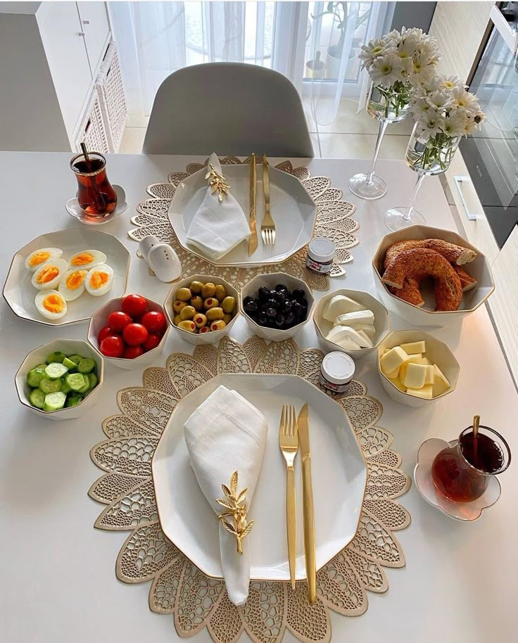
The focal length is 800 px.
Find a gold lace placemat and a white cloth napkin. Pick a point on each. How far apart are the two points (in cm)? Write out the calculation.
Gold lace placemat: pixel (238, 276), depth ≈ 113.9 cm
White cloth napkin: pixel (217, 461), depth ≈ 90.7 cm
Difference across the image ≈ 22.5 cm
Depth difference = 113.9 - 90.7 = 23.2 cm
Total distance = √(difference across the image² + depth difference²) = √(22.5² + 23.2²) = 32.3 cm
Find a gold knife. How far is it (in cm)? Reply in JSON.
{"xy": [307, 505], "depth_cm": 90.3}
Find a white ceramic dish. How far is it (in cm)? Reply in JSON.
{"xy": [272, 481], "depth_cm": 93.6}
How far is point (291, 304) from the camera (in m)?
1.03
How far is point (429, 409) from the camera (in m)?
1.01
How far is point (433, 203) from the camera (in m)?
1.28
